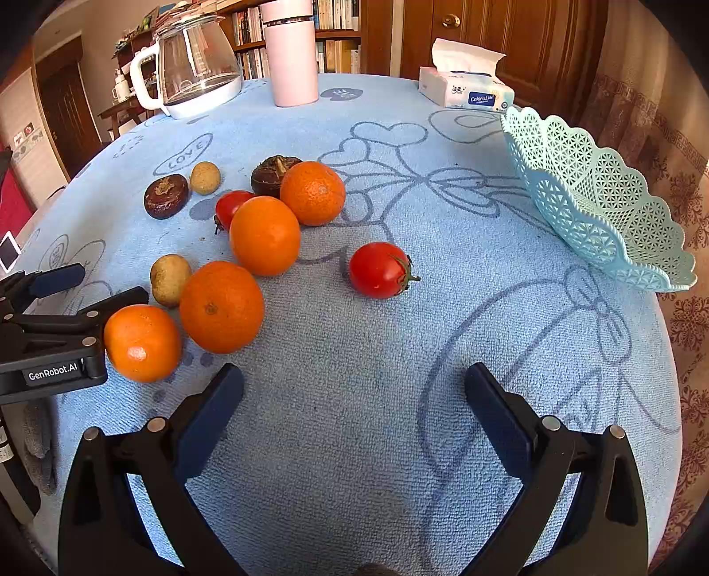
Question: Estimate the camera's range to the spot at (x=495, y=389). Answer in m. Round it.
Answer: 0.08

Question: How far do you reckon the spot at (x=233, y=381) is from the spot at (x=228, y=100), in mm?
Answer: 473

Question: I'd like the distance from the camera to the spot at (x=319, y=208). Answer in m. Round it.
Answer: 0.14

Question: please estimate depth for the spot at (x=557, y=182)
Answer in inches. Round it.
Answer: 4

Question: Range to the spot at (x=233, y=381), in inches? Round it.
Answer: 4

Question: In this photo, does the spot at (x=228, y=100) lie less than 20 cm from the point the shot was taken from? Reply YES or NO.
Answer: NO.

